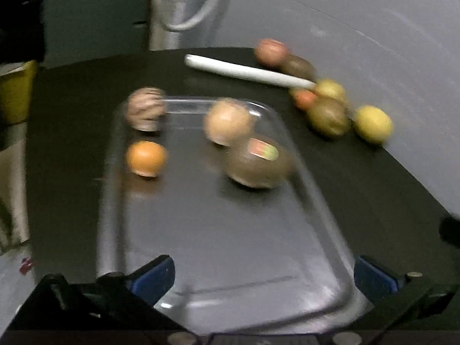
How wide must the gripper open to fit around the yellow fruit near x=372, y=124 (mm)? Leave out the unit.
62
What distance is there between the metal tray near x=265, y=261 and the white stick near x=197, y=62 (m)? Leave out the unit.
0.339
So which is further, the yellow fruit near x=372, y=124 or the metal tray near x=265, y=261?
yellow fruit
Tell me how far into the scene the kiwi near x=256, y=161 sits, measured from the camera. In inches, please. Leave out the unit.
9.7
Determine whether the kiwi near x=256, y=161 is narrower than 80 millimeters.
yes
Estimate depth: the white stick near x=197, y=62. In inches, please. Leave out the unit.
16.3
